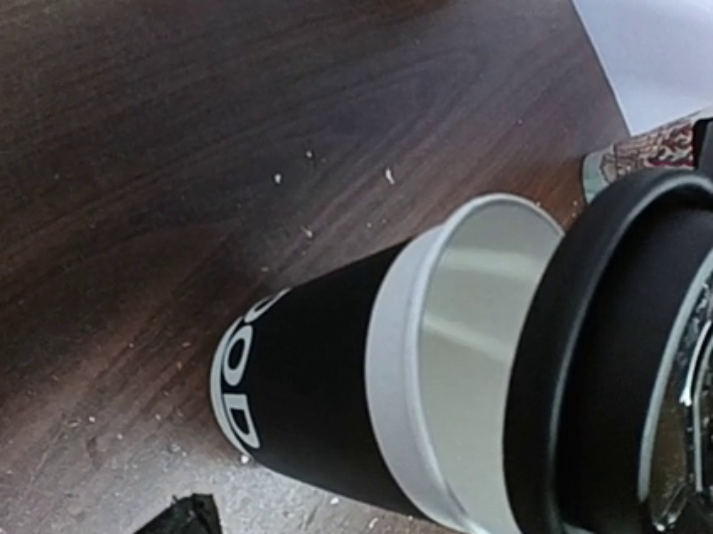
Input: Find the depth of the cup at x=317, y=389. Report lengths in millimetres. Just the number.
Output: 133
Input: In the actual world, the spot at pixel x=570, y=128 is how far from the cup at x=317, y=389? Report lengths in millimetres. Just the number.
Output: 383
Input: Kindly provide the distance between the spot at pixel x=336, y=354 and the spot at pixel x=427, y=240. Report lengths in millimetres. Just the number.
Output: 33
Input: What distance separates the spot at pixel x=552, y=51 from the spot at pixel x=300, y=243? Report lengths in millimetres. Just the number.
Output: 333
Input: Which is closer to where the photo was taken from, the spot at pixel x=427, y=240 or the spot at pixel x=570, y=128?
Output: spot at pixel x=427, y=240
Input: The spot at pixel x=552, y=51 or the spot at pixel x=336, y=354: which one is nearer the camera?
Output: spot at pixel x=336, y=354
Input: the depth at the spot at pixel x=322, y=103? Report lengths in millimetres. Just the number.
Output: 251
